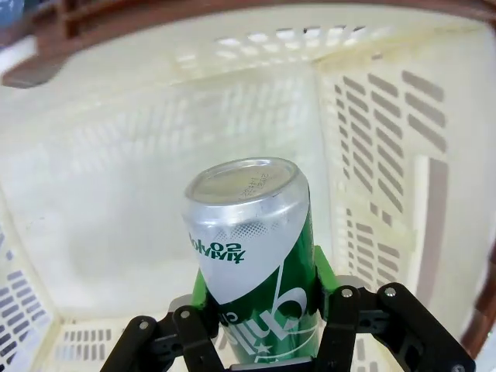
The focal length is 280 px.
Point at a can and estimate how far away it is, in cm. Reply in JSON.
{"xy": [246, 216], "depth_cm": 9.3}
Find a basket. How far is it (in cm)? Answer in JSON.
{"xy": [373, 96], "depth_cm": 15.9}
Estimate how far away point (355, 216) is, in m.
0.228
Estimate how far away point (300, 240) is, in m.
0.104
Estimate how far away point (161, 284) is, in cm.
28.4
